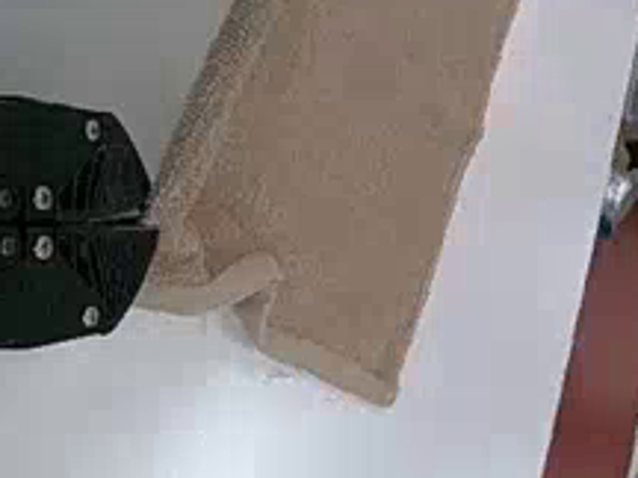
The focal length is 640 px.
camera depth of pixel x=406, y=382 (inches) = 16.7
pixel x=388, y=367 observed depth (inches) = 15.9
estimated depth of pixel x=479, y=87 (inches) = 17.8
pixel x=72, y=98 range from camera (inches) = 10.9
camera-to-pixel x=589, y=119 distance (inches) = 22.5
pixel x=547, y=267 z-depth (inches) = 21.1
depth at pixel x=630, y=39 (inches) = 24.3
